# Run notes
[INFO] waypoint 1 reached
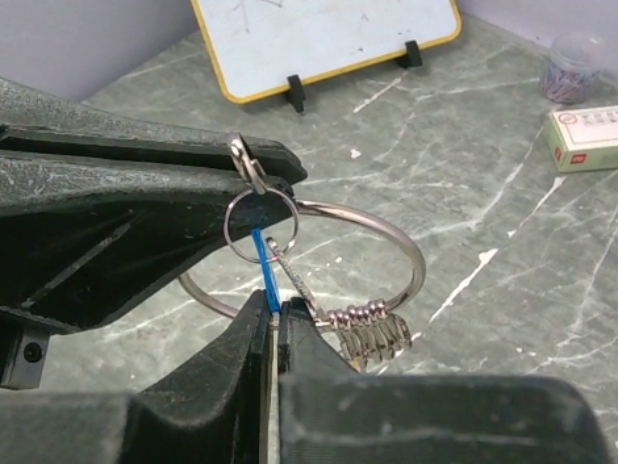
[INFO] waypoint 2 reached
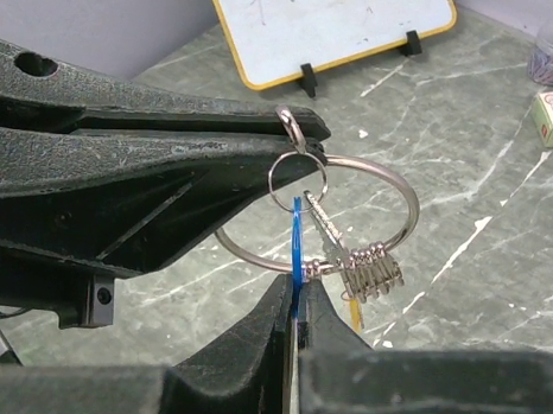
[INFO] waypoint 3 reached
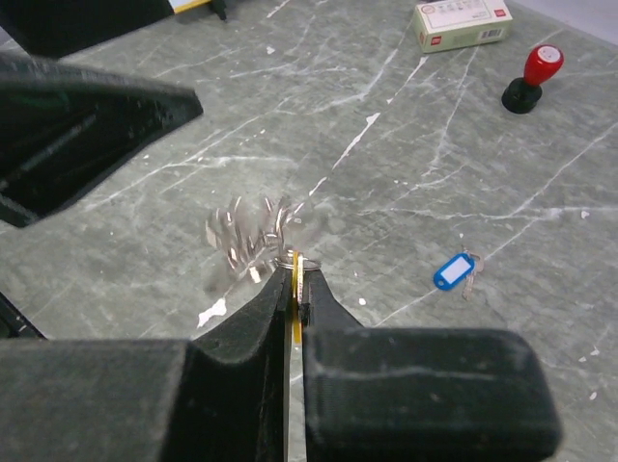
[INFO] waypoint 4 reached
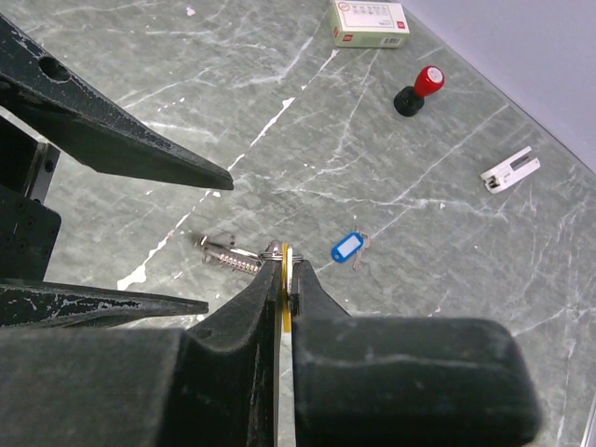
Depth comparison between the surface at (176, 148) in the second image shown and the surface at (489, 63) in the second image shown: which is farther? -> The surface at (489, 63) in the second image shown
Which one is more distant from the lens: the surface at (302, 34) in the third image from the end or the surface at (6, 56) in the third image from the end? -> The surface at (302, 34) in the third image from the end
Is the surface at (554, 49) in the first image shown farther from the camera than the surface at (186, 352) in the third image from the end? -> Yep
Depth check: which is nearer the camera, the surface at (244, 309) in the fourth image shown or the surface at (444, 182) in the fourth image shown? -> The surface at (244, 309) in the fourth image shown
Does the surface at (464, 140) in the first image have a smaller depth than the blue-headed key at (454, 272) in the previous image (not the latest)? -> Nope
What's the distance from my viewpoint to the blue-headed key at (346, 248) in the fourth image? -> 459 millimetres
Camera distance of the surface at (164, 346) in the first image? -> 451 millimetres
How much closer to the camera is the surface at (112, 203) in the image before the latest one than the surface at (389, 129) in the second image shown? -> 121 millimetres
